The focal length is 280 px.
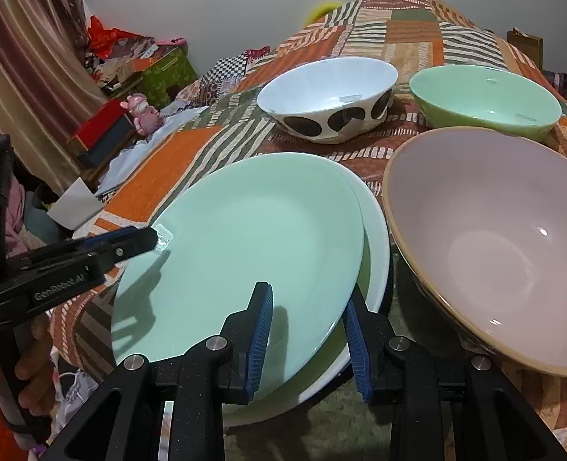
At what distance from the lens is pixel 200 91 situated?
1044 millimetres

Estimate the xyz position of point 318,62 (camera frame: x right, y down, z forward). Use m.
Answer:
(0.040, -0.204, 0.289)

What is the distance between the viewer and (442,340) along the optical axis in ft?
0.349

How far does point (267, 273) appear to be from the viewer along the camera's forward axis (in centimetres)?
14.7

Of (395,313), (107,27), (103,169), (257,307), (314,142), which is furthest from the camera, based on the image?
(107,27)

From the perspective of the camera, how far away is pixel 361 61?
0.868 feet

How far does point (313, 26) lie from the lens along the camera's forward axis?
0.591 metres

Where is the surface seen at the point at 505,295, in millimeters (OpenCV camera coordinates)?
(117, 36, 109)

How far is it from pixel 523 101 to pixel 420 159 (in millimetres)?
183

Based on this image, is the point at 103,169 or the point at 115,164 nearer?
the point at 115,164

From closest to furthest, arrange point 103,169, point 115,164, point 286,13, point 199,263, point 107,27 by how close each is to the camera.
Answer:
1. point 199,263
2. point 115,164
3. point 103,169
4. point 286,13
5. point 107,27

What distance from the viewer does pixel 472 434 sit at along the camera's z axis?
0.042 m

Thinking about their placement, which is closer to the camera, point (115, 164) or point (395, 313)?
point (395, 313)

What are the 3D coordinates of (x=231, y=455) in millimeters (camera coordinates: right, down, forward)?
(-30, 119, 108)

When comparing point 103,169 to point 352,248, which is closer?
point 352,248

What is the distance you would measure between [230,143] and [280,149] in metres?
0.092

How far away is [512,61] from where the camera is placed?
11.81 inches

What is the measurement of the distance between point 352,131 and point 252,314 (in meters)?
0.188

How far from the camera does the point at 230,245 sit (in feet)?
0.566

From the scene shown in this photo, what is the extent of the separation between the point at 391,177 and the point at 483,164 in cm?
8.2

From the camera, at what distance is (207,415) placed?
5.2 centimetres

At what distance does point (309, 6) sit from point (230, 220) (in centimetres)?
161.8

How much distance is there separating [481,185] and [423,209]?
5.4 centimetres
